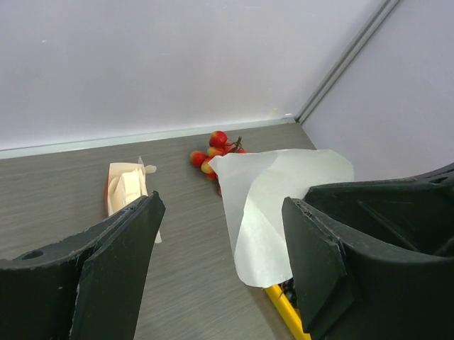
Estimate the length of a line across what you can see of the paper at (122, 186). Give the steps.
Physical size ≈ 6.5 cm
Opposite edges: (106, 184), (147, 190)
Size in pixels = √((147 − 106)² + (190 − 184)²) = 41 px
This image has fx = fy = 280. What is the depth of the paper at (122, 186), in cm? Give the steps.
Distance = focal length × physical size / size in pixels = 280 × 6.5 / 41 = 44.4 cm
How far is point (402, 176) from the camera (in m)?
0.707
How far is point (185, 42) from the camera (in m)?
0.527
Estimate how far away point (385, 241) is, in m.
0.172
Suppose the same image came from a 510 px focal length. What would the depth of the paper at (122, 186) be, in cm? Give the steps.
Distance = focal length × physical size / size in pixels = 510 × 6.5 / 41 = 80.9 cm
